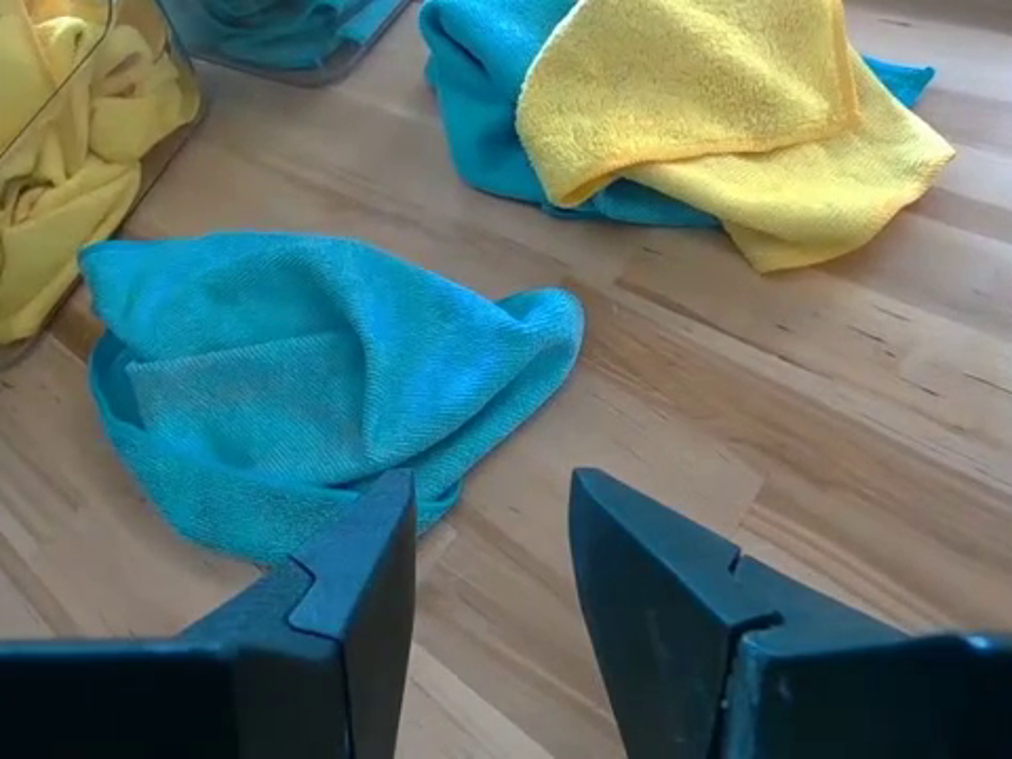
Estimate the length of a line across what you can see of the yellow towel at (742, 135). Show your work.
Actual size ≈ 17.4 cm
Endpoints: (521, 135), (937, 135)
Size in pixels = 937 − 521 = 416 px
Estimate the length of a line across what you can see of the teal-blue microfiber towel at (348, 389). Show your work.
Actual size ≈ 22.5 cm
Endpoints: (99, 408), (568, 374)
Size in pixels = √((568 − 99)² + (408 − 374)²) = 470 px
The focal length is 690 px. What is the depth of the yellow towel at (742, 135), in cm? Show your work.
Depth = focal length × actual size ÷ size in pixels = 690 × 17.4 ÷ 416 = 28.9 cm
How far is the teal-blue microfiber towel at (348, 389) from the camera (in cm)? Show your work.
Depth = focal length × actual size ÷ size in pixels = 690 × 22.5 ÷ 470 = 33.0 cm
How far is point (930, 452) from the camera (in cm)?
24.7
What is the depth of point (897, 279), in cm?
28.1
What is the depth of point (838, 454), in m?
0.26
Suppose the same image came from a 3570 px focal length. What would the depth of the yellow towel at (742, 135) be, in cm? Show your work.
Depth = focal length × actual size ÷ size in pixels = 3570 × 17.4 ÷ 416 = 149.3 cm
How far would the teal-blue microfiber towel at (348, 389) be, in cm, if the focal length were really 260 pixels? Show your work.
Depth = focal length × actual size ÷ size in pixels = 260 × 22.5 ÷ 470 = 12.4 cm
